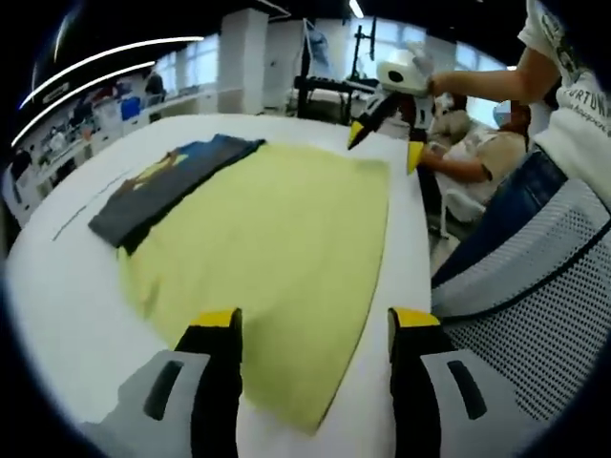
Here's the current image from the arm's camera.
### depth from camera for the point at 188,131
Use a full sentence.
Measured from the camera, the point at 188,131 is 49.7 cm away.

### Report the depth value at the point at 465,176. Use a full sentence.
The depth of the point at 465,176 is 71.3 cm.

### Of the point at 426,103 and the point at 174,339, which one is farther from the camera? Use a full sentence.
Of the point at 174,339 and the point at 426,103, the one sitting further away is the point at 426,103.

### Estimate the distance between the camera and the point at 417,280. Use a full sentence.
In camera coordinates, the point at 417,280 has a depth of 17.1 cm.

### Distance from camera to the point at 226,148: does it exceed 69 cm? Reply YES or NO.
NO

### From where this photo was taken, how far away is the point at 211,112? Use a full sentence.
Seen from the camera, the point at 211,112 lies at a depth of 239.7 cm.

